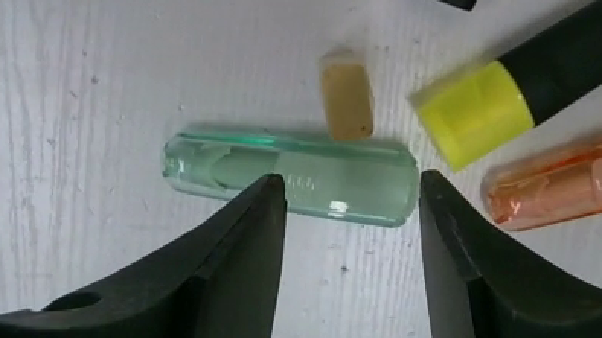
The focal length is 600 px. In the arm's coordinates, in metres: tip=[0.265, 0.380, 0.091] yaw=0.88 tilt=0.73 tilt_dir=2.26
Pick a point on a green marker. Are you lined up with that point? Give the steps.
Green marker: pixel (358, 183)
Going straight down, the gripper lands at: (332, 139)
Gap right in the image ≈ 0.008 m
Gap up in the image ≈ -0.014 m
Image right, in the arm's axes = (cos(yaw), sin(yaw)) = (cos(0.88), sin(0.88)) = (0.637, 0.771)
Image up, in the arm's axes = (-sin(yaw), cos(yaw)) = (-0.771, 0.637)
Move = gap right * image right + gap up * image up = 0.008 * (0.637, 0.771) + (-0.014) * (-0.771, 0.637) = (0.016, -0.003) m
New position = tip + move = (0.265, 0.380) + (0.016, -0.003) = (0.281, 0.377) m
Distance to move = sqrt(0.016^2 + (-0.003)^2) = 0.016 m
Lined up (within 0.02 m)? 0.016 < 0.02, so yes
